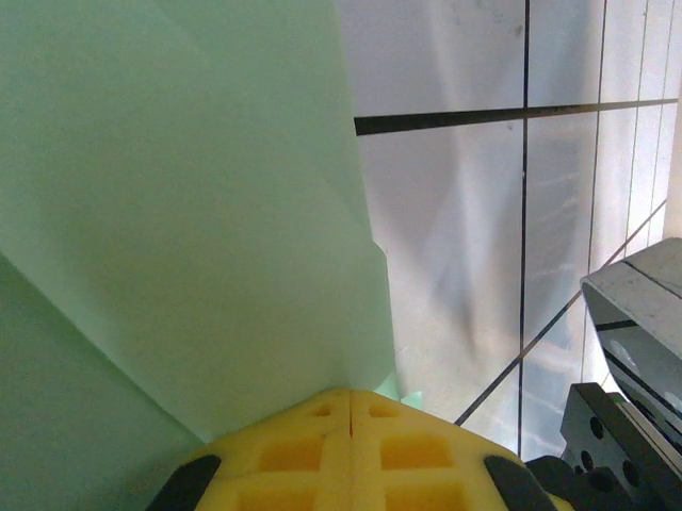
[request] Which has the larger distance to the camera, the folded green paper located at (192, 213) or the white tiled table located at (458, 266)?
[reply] It would be the white tiled table.
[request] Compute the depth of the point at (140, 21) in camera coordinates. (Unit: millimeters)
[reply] It's roughly 58 millimeters from the lens.
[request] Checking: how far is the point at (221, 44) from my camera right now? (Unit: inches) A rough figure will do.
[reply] That's 3 inches.
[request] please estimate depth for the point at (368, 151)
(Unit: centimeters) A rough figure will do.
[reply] Estimated at 10 centimeters.
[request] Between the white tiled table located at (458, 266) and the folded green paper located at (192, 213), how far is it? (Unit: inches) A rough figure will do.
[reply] approx 4 inches
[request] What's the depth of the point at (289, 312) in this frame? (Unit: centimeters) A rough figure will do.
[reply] The point at (289, 312) sits about 8 centimeters away.
